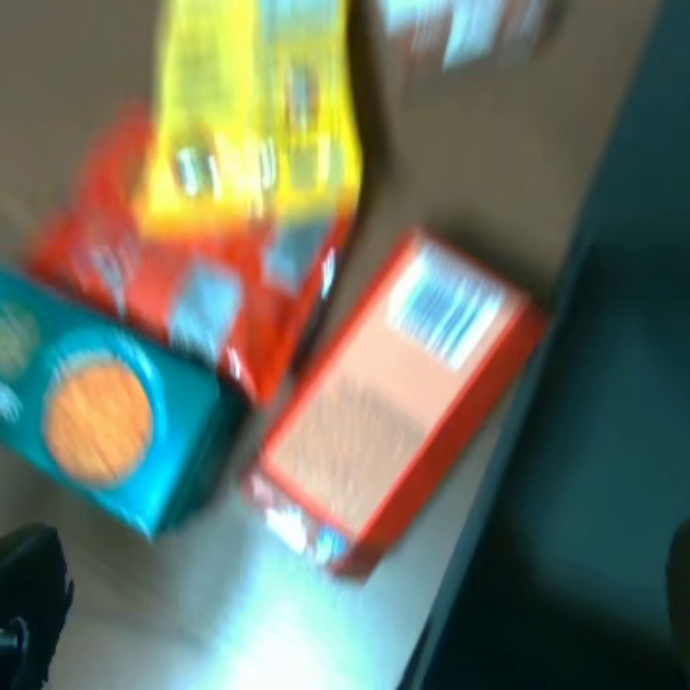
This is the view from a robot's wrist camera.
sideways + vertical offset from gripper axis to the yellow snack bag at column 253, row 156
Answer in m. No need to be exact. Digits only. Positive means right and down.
(-0.05, -0.03)
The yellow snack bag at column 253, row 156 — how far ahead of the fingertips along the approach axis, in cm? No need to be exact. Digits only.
25
